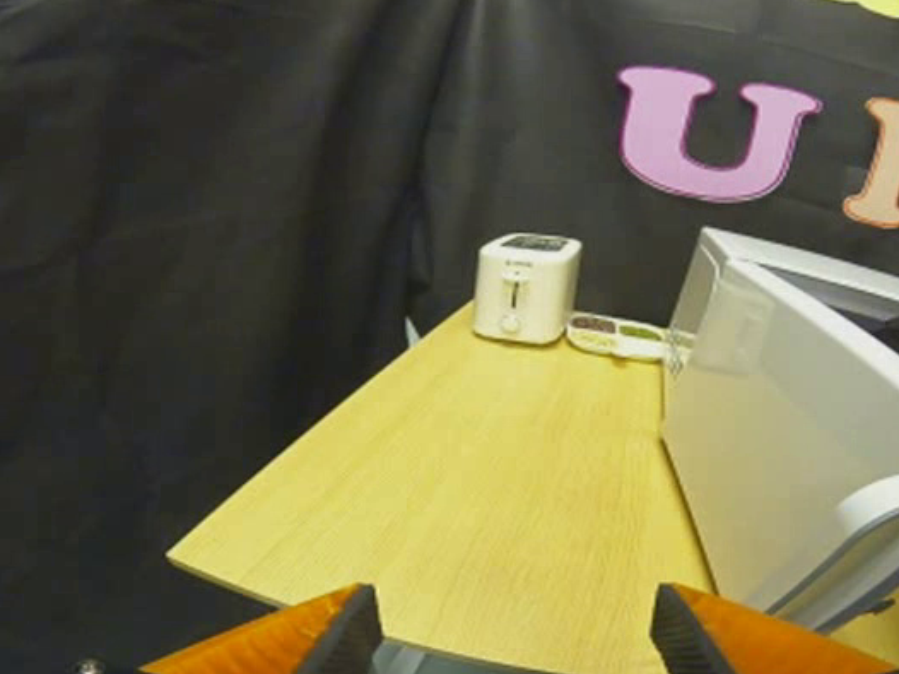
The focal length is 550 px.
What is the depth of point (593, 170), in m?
0.791
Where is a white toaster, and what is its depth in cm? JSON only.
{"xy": [527, 262], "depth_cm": 69.3}
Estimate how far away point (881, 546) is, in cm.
19.1
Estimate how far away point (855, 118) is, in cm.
62.6
